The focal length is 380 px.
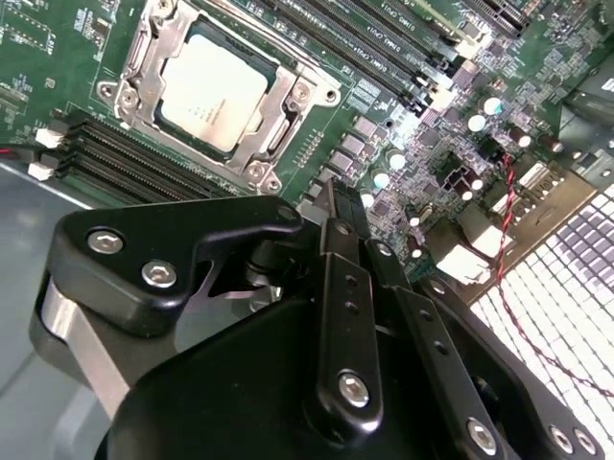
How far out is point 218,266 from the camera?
101 millimetres

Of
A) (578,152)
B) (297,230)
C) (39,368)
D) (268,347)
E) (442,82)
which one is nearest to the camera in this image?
(268,347)

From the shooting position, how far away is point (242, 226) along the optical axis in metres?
0.099

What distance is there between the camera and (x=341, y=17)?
0.531 ft

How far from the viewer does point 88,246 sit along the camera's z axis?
7.0cm

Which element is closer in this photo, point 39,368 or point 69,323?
point 69,323

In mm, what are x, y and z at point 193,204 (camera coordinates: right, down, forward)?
(-29, -6, 97)

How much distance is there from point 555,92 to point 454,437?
0.582ft

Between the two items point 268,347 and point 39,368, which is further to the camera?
point 39,368

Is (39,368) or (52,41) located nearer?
(39,368)

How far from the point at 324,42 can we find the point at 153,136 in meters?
0.097

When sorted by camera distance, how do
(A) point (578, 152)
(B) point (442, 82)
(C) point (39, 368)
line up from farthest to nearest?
(A) point (578, 152) → (B) point (442, 82) → (C) point (39, 368)

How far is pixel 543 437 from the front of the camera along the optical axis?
76 mm

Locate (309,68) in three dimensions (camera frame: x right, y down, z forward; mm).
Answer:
(1, -73, 173)

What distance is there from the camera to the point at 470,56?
0.499 feet

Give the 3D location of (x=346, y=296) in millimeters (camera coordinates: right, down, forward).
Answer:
(9, 16, 87)

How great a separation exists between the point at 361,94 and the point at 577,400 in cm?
15.1

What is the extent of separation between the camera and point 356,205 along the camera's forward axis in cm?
14.9

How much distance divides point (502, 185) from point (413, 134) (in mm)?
54

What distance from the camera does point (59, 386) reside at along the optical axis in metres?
0.140

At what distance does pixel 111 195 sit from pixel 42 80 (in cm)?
6.4

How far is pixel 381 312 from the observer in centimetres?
10.2

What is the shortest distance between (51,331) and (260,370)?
0.150ft
